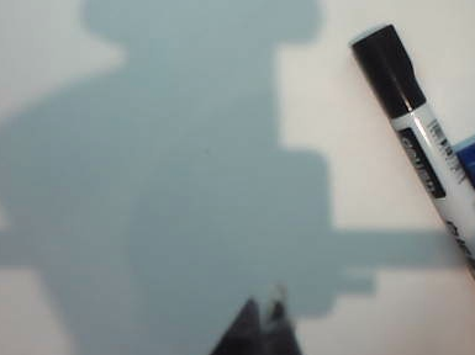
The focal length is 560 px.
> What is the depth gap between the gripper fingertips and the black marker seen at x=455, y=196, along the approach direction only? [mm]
Approximately 91 mm.
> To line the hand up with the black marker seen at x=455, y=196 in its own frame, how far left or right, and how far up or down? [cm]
Right 5.7 cm, then down 4.6 cm.
